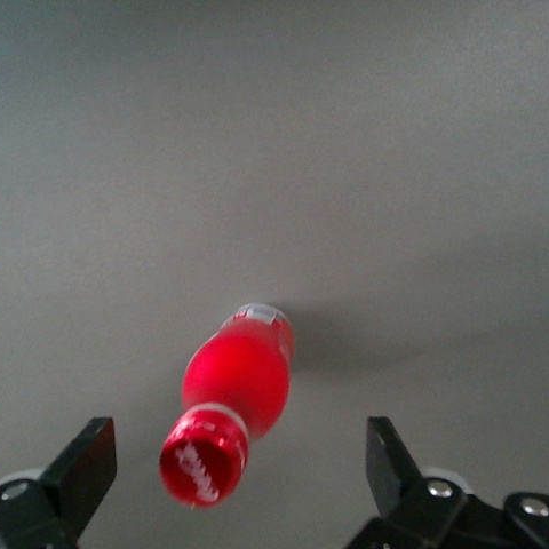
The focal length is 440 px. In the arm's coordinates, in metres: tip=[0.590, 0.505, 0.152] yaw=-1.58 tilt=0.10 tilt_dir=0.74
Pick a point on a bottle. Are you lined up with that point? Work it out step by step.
Bottle: pixel (237, 374)
Spot straight below the gripper: (235, 426)
Offset right in the image ≈ -0.002 m
Offset up in the image ≈ 0.014 m
Image right, in the arm's axes = (cos(yaw), sin(yaw)) = (cos(-1.58), sin(-1.58)) = (-0.009, -1.000)
Image up, in the arm's axes = (-sin(yaw), cos(yaw)) = (1.000, -0.009)
Move = offset right × image right + offset up × image up = -0.002 × (-0.009, -1.000) + 0.014 × (1.000, -0.009) = (0.014, 0.002) m
New position = tip + move = (0.590, 0.505) + (0.014, 0.002) = (0.604, 0.507) m
Length of the move = √(0.014² + 0.002²) = 0.014 m
Lined up (within 0.02 m)? 0.014 < 0.02, so yes
